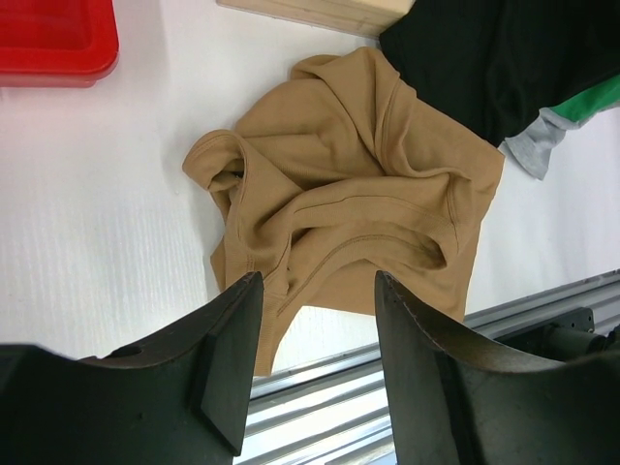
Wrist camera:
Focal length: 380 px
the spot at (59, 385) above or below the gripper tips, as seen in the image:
Below
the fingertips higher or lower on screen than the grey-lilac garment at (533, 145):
Lower
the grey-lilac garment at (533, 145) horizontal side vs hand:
Right
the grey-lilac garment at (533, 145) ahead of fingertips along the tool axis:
29.6 centimetres
